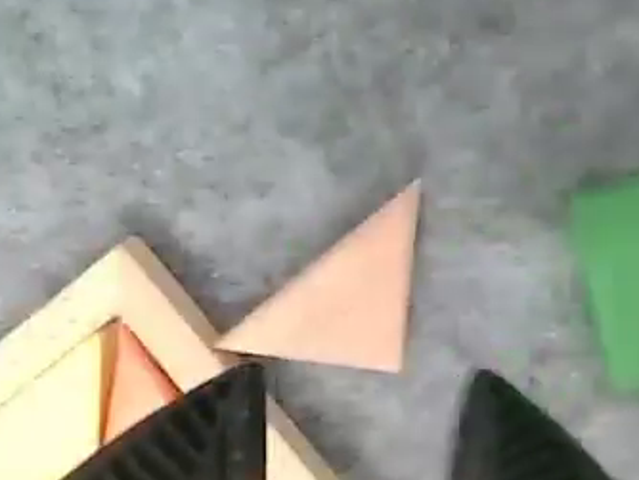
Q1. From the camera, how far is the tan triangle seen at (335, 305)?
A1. 15.6 centimeters.

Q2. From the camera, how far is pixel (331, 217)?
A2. 16.0 centimeters.

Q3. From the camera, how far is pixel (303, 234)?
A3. 16.1 centimeters.

